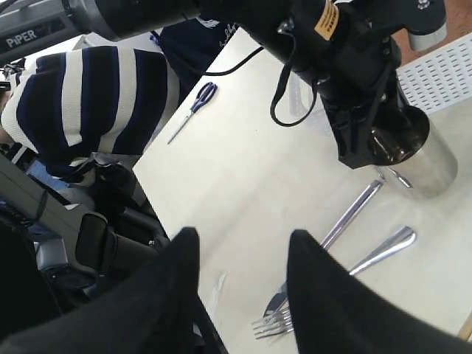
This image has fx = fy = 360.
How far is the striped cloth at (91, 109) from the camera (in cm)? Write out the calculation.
Actual span ≈ 35.2 cm
Opposite edges: (74, 51), (104, 152)
Span in pixels = √((104 - 74)² + (152 - 51)²) = 105 px
Depth = focal length · actual span / span in pixels = 360 · 35.2 / 105 = 120.7 cm
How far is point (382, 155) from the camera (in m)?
0.320
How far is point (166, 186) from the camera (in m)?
0.739
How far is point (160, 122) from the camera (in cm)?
122.6
